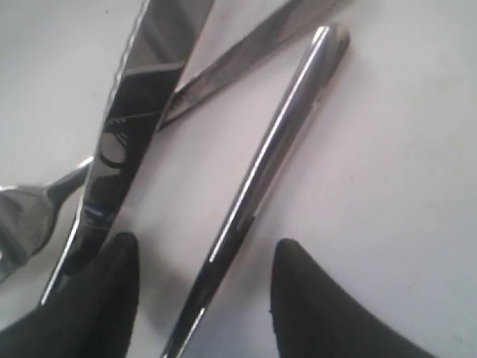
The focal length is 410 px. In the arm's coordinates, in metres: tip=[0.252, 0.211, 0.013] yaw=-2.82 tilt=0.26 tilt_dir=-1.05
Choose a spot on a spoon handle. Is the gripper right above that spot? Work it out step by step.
Spoon handle: pixel (276, 141)
Going straight down, the gripper lands at: (207, 286)
Offset right in the picture ≈ 0.020 m
Offset up in the picture ≈ 0.044 m
Picture right, in the arm's axes = (cos(yaw), sin(yaw)) = (cos(-2.82), sin(-2.82)) = (-0.949, -0.316)
Picture up, in the arm's axes = (-sin(yaw), cos(yaw)) = (0.316, -0.949)
Move = offset right · picture right + offset up · picture up = 0.020 · (-0.949, -0.316) + 0.044 · (0.316, -0.949) = (-0.005, -0.048) m
Goal = tip + move = (0.252, 0.211) + (-0.005, -0.048) = (0.247, 0.163) m
Distance to move = √((-0.005)² + (-0.048)²) = 0.048 m
Lined up (within 0.02 m)? 0.048 ≥ 0.02, so no
